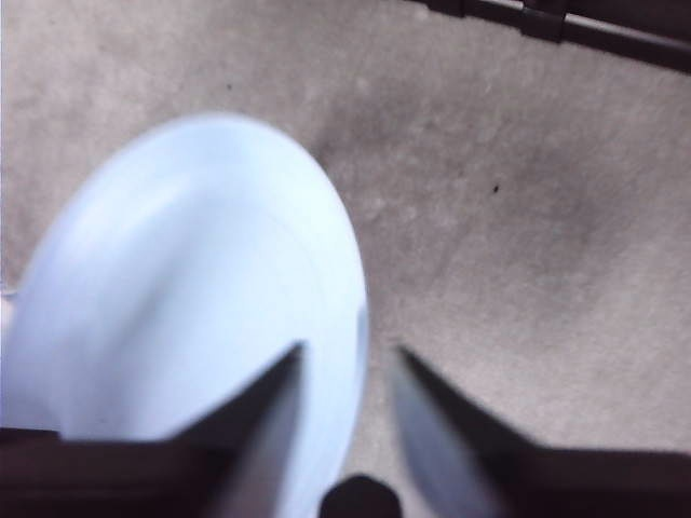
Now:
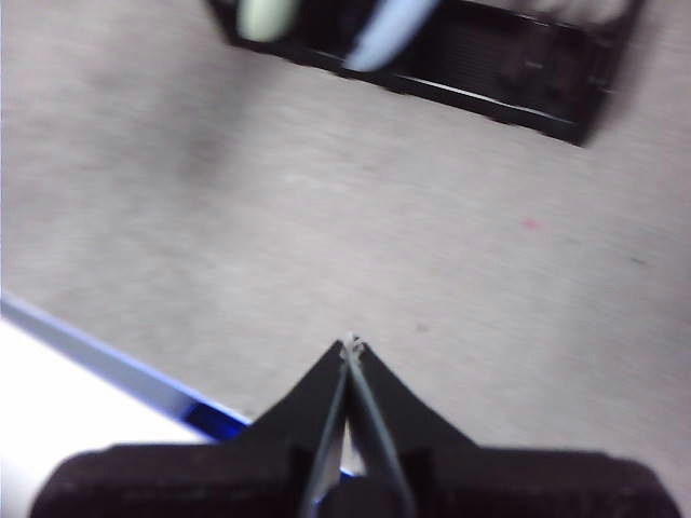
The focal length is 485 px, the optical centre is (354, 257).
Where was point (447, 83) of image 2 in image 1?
[650, 24]
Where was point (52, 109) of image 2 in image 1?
[78, 99]
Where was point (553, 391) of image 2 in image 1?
out of view
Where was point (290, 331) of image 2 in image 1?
[389, 433]
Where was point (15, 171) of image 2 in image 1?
[58, 186]
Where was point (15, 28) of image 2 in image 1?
out of view
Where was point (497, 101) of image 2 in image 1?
out of view
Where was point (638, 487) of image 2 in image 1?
on the gripper
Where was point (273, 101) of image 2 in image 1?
[345, 74]
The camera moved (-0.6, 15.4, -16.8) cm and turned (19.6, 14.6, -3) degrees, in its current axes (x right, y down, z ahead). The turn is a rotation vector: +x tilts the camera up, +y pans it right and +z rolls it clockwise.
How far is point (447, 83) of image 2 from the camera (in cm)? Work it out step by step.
Match in image 1: (650, 24)
Lens distortion: small
Without the rotation = (650, 24) rotated by (-19.6, -14.6, 3) degrees = (489, 229)
Shift in y = 229 - 83 = 146 px
Pixels from centre = 229 - 257 = -28 px
Depth = (focal length * move down - pixels from centre * move ahead) / shift = (485 * 15.4 - (-28) * (-16.8)) / 146 = (7469 - 470.4) / 146 = 6998.6 / 146 = 47.9 cm
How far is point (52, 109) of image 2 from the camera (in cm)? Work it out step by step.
Match in image 1: (78, 99)
Lens distortion: small
Without the rotation = (78, 99) rotated by (-19.6, -14.6, 3) degrees = (-86, 238)
Shift in x = -86 - 52 = -138 px
Pixels from centre = -86 - 354 = -440 px
Depth = (focal length * move right - pixels from centre * move ahead) / shift = (485 * (-0.6) - (-440) * (-16.8)) / (-138) = (-291 - 7392) / (-138) = -7683 / (-138) = 55.7 cm
